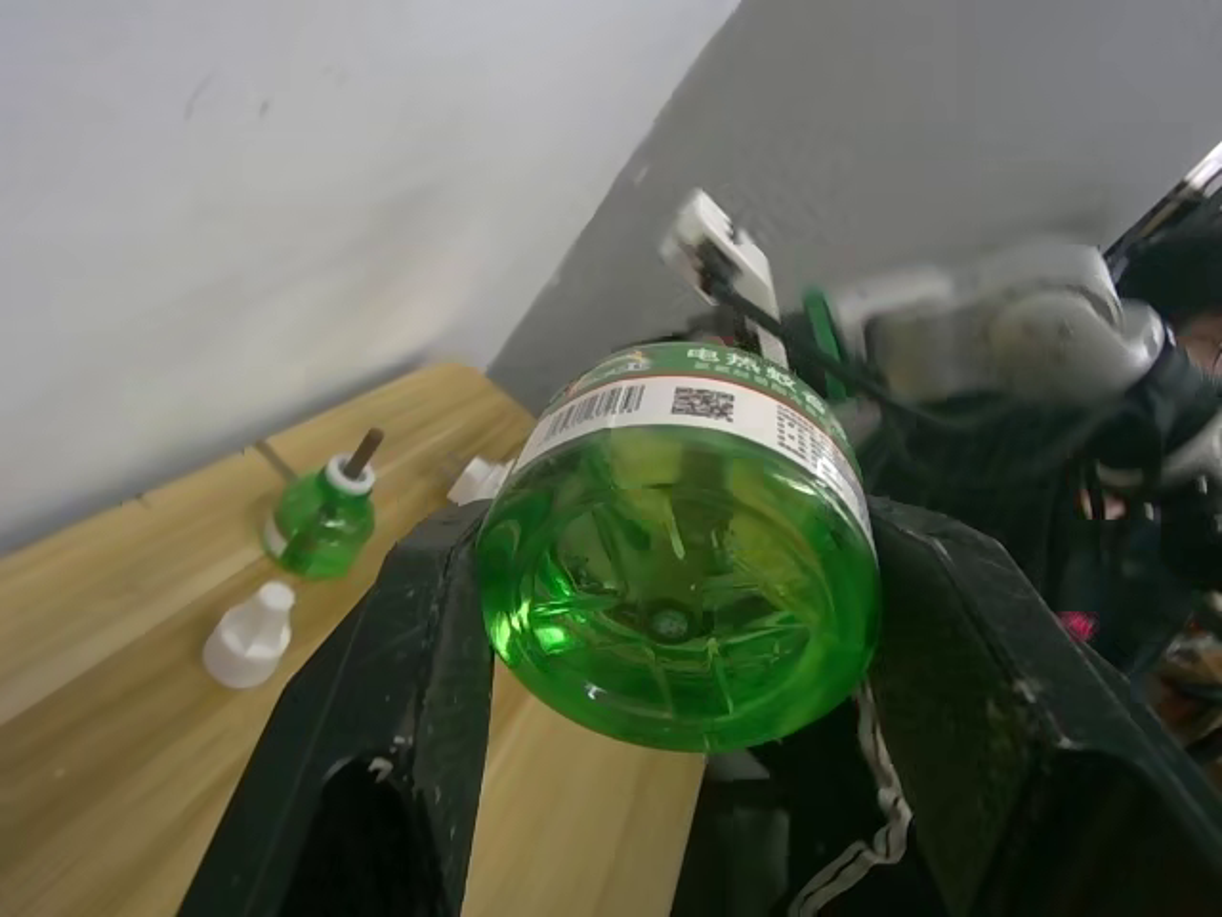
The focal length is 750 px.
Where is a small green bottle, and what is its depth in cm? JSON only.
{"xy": [319, 526], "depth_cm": 34.0}
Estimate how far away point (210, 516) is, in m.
0.339
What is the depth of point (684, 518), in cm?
8.2
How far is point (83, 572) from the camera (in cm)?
28.5
